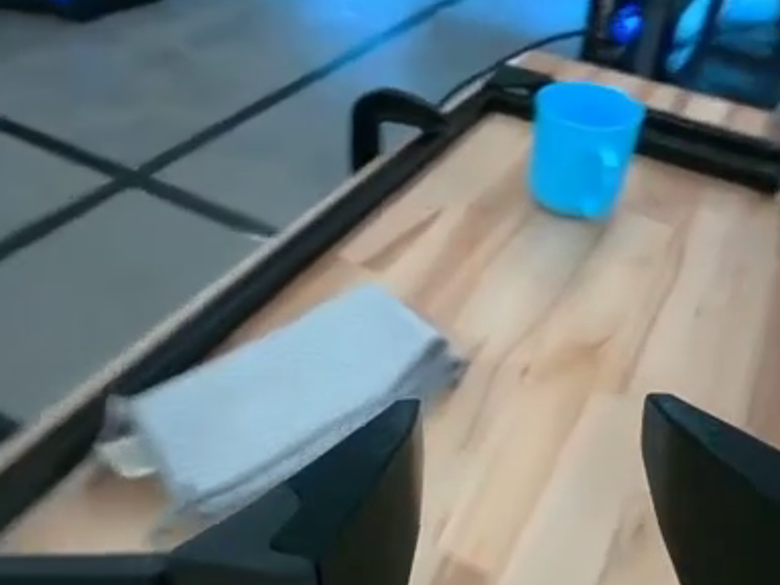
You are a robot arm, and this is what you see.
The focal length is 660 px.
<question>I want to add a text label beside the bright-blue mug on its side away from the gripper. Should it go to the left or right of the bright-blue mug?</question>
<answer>right</answer>
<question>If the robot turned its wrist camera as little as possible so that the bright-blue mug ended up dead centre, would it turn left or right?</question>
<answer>right</answer>
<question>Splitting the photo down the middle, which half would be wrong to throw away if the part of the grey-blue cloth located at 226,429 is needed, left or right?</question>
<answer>left</answer>
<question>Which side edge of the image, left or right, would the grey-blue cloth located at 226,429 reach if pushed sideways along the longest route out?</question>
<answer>right</answer>
